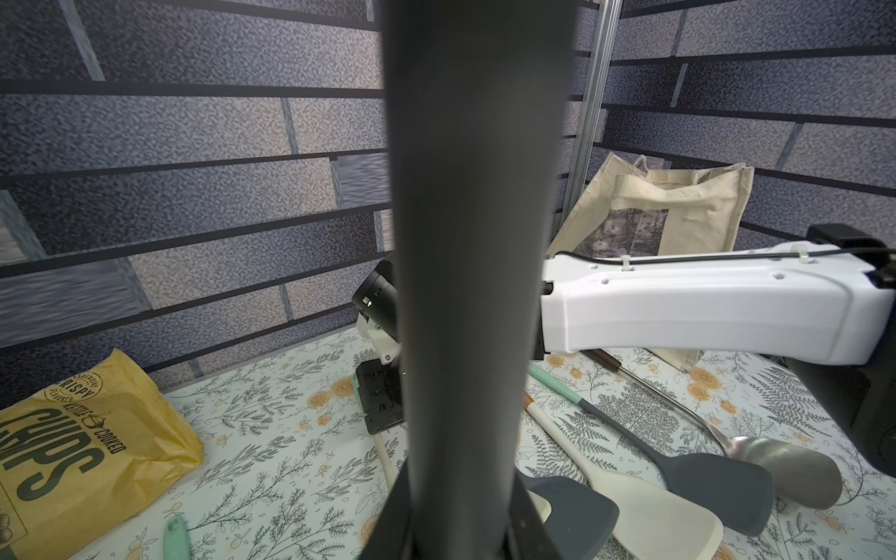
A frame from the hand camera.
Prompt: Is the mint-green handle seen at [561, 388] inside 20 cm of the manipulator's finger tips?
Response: No

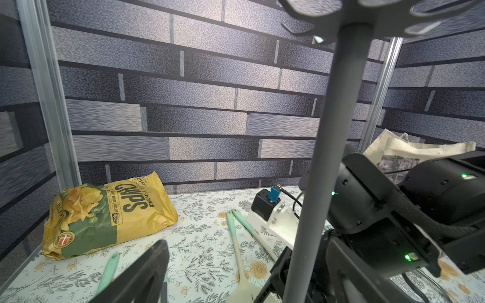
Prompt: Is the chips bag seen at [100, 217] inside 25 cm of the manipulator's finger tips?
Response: No

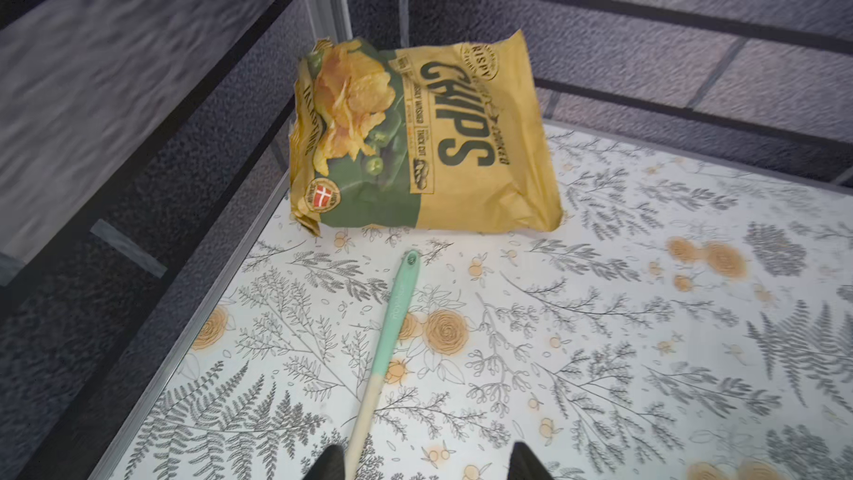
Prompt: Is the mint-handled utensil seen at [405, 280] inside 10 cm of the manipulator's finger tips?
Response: No

